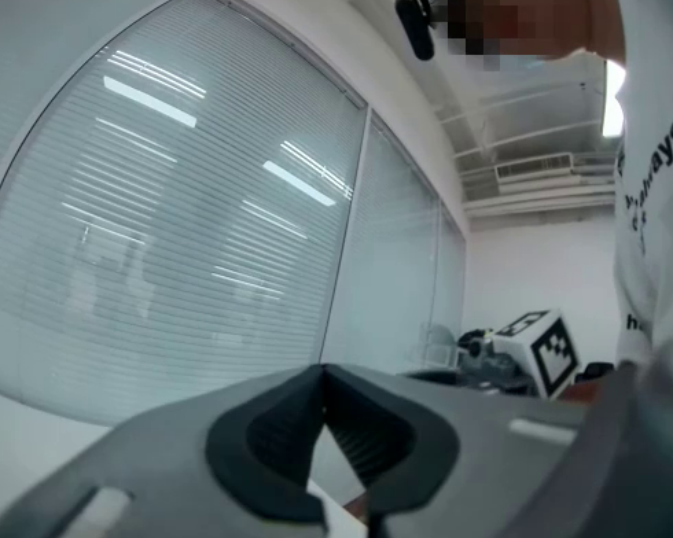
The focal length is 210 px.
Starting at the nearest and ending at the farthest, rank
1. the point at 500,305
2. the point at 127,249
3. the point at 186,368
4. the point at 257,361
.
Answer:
1. the point at 127,249
2. the point at 186,368
3. the point at 257,361
4. the point at 500,305

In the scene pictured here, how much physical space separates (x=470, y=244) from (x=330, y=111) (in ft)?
10.466

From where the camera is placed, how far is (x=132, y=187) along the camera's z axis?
17.13 inches

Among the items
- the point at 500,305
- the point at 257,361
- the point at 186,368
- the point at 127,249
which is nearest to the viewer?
the point at 127,249

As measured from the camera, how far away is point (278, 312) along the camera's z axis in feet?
2.692

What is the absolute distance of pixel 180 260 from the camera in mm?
558

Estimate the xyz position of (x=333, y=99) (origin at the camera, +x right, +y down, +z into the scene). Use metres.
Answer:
(0.005, -1.038, 1.058)

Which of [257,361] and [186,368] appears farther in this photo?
[257,361]

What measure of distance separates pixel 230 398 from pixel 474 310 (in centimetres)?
355.6

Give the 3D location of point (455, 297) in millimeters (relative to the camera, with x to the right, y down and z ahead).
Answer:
(1579, 373, 2597)

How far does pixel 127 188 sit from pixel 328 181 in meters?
0.875

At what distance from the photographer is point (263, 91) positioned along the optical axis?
73.8 cm

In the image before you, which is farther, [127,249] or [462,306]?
[462,306]

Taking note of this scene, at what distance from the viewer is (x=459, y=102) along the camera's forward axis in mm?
2063

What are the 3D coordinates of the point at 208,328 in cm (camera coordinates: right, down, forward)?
(-43.8, 21.1, 62.0)

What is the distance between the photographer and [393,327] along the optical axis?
1468mm

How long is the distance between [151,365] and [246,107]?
1057 mm

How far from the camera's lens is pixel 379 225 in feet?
4.376

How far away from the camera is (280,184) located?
2.715 ft

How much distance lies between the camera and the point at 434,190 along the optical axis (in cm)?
207.5

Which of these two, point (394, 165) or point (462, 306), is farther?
point (462, 306)

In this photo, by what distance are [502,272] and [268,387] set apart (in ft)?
12.528

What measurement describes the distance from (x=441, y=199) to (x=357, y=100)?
4.940 ft
